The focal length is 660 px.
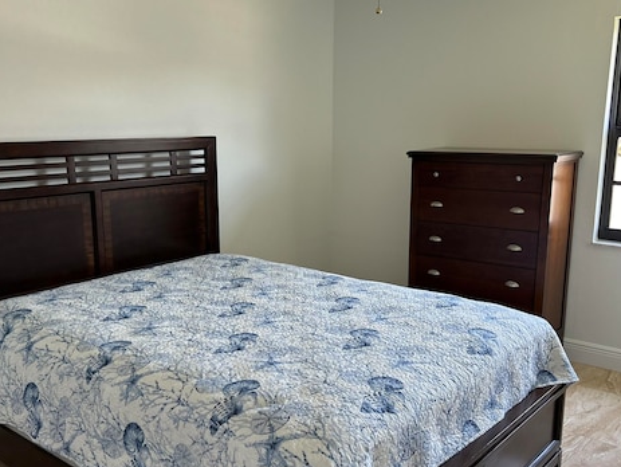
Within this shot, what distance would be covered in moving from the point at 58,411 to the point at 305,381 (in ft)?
2.83

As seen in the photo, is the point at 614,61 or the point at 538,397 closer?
the point at 538,397

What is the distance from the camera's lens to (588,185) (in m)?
3.59

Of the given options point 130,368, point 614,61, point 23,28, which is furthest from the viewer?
point 614,61

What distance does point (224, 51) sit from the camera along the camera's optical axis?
3.84 metres

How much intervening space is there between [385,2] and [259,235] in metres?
1.68

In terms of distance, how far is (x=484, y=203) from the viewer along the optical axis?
138 inches

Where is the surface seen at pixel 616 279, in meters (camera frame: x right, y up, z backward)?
(1.67, -0.25, -3.59)

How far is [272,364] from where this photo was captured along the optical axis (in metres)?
1.97

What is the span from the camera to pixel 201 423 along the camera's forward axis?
1719mm

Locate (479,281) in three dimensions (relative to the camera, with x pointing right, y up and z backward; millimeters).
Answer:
(925, -261, -3600)

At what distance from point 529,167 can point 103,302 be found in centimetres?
213

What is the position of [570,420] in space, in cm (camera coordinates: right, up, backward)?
(123, -88, -307)

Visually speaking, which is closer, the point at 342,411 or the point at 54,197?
the point at 342,411

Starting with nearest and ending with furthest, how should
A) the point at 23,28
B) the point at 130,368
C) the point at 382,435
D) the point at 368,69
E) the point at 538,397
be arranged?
the point at 382,435
the point at 130,368
the point at 538,397
the point at 23,28
the point at 368,69

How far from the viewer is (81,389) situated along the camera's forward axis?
2.05 meters

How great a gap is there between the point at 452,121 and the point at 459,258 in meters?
0.92

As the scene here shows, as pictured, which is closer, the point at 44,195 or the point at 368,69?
the point at 44,195

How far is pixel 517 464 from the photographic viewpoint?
2.28 metres

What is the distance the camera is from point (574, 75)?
3577mm

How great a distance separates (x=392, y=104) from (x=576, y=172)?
126 centimetres

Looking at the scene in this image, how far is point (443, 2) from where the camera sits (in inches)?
157

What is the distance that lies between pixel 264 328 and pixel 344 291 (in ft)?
1.89
